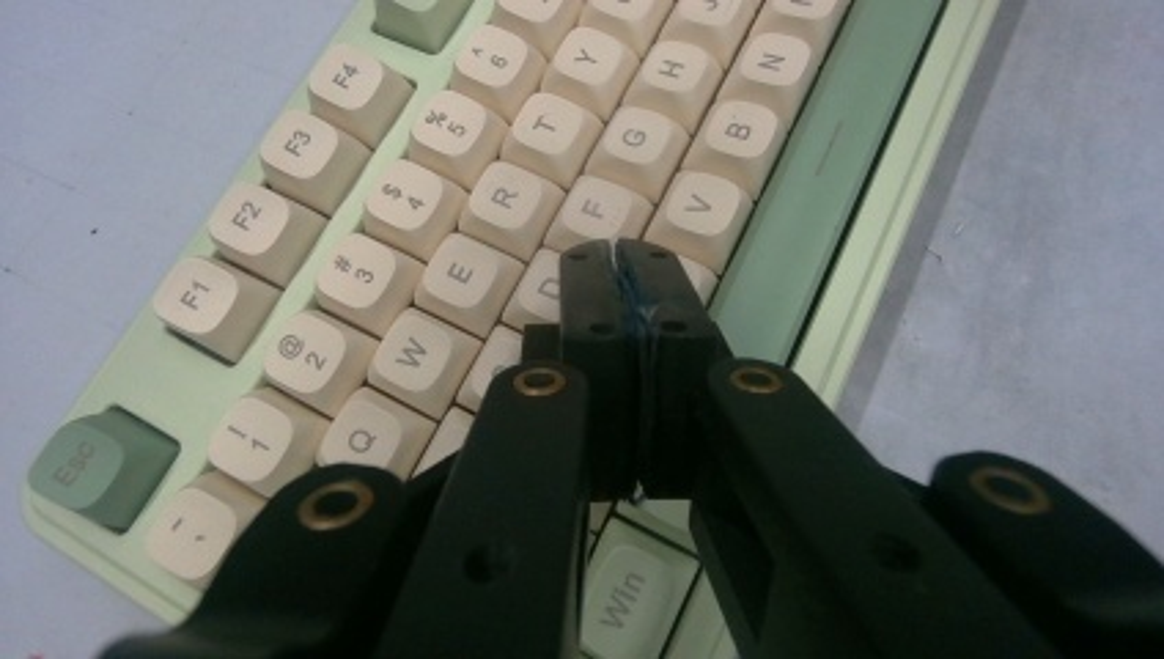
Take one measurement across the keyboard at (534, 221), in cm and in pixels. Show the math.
Actual size ≈ 19.8 cm
Edges: (106, 365), (967, 76)
Size in the image = √((967 − 106)² + (365 − 76)²) = 908 px
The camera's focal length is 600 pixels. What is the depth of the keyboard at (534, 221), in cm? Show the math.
Distance from the camera = focal length × actual size / size in the image = 600 × 19.8 / 908 = 13.1 cm
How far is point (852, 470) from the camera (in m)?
0.06
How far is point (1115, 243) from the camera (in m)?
0.13
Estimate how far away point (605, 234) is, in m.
0.12
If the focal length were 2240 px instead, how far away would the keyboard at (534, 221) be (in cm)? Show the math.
Distance from the camera = focal length × actual size / size in the image = 2240 × 19.8 / 908 = 48.8 cm
